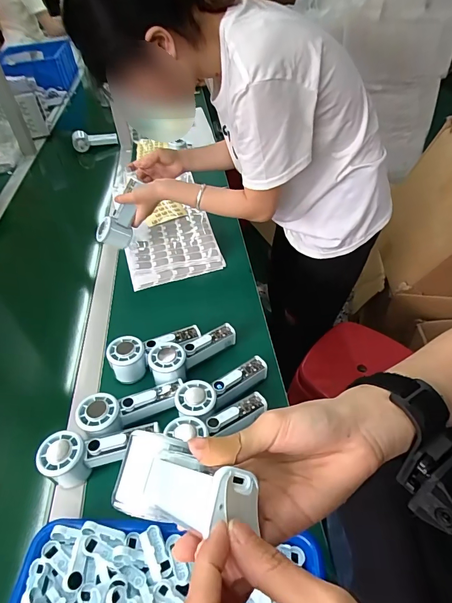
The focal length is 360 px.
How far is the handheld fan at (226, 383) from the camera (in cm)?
53.6
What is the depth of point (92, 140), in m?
1.260
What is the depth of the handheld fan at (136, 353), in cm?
60.4
